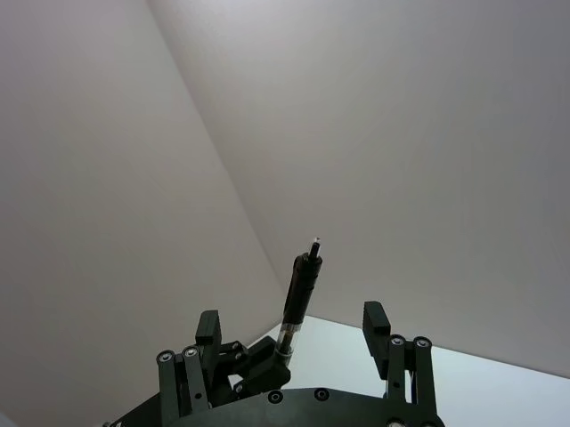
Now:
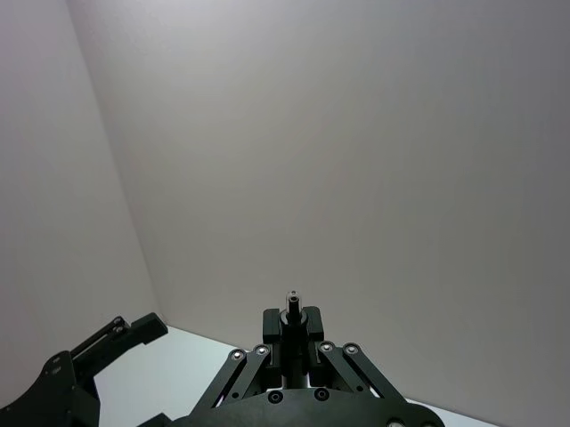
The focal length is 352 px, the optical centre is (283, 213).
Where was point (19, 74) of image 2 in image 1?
[138, 109]
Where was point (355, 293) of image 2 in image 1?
[488, 263]
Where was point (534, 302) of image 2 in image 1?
out of view
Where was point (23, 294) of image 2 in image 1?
[173, 295]
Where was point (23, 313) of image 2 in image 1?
[175, 311]
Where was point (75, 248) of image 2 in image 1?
[205, 251]
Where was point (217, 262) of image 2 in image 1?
[332, 248]
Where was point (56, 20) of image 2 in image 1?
[157, 55]
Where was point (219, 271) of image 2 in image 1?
[335, 256]
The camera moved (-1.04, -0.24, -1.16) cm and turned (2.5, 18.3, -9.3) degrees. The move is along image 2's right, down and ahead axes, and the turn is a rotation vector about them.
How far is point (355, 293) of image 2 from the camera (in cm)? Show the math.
Match in image 1: (488, 263)
Lens distortion: small
Corrected for the turn = (488, 263) rotated by (-2.5, -18.3, 9.3) degrees = (348, 293)
Shift in x = 348 - 355 = -7 px, too small to triangulate
Depth by eye ≈ 53.7 cm
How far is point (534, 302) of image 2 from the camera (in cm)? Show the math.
Match in image 1: out of view, so can't triangulate
Depth by eye ≈ 38.1 cm
